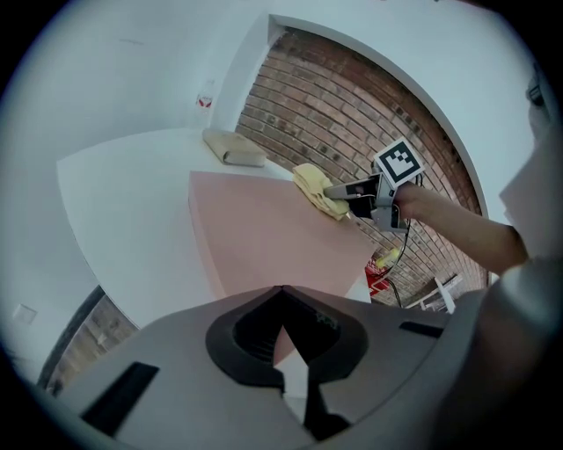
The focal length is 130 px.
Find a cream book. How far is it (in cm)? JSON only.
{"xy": [231, 148], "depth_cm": 34.0}
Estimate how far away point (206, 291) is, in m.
0.132
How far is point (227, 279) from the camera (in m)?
0.114
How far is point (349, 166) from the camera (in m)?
0.647
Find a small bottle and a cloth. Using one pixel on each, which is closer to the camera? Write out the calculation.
Small bottle: at (202, 120), depth ≈ 44.9 cm
Cloth: at (310, 178), depth ≈ 28.8 cm
Comparison: 28.8 < 44.9
Answer: cloth
